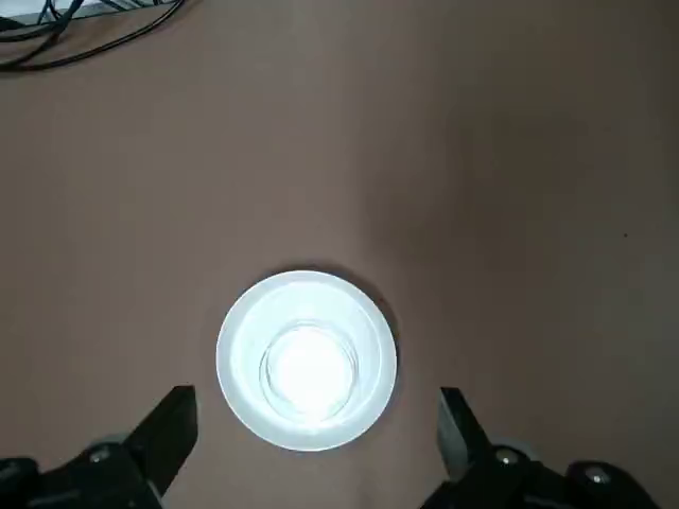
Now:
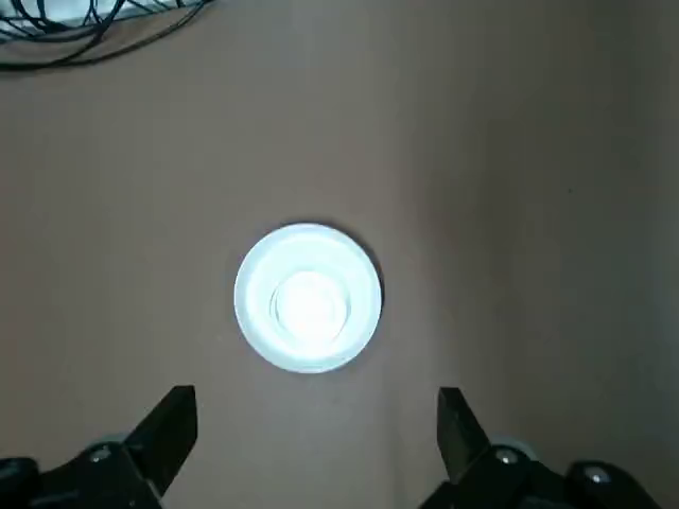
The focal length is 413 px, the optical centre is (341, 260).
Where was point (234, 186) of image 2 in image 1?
[218, 220]
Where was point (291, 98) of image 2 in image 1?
[288, 115]
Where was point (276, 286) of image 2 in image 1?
[268, 344]
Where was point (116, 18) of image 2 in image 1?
[75, 16]
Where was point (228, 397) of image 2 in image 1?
[208, 477]
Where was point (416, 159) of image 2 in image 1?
[441, 192]
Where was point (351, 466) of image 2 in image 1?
out of view
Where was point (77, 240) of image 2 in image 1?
[25, 282]
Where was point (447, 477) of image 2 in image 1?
on the gripper
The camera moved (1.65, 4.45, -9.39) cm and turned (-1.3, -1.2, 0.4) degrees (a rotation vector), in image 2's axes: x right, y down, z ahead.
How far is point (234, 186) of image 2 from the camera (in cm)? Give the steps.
Match in image 1: (218, 220)
Lens distortion: small
Corrected for the turn = (218, 220) rotated by (1.3, 1.2, -0.4) degrees = (227, 212)
Shift in y = 212 − 186 = 26 px
Pixels from centre = 212 − 260 = -48 px
Depth = (focal length × move down − pixels from centre × move ahead) / shift = (413 × 4.45 − (-48) × (-9.39)) / 26 = (1837.85 − 450.72) / 26 = 1387.13 / 26 = 53.4 cm
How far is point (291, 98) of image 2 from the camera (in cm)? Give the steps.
Match in image 1: (288, 115)
Lens distortion: small
Corrected for the turn = (288, 115) rotated by (1.3, 1.2, -0.4) degrees = (295, 105)
Shift in y = 105 − 98 = 7 px, too small to triangulate
Estimated depth ≈ 51.5 cm
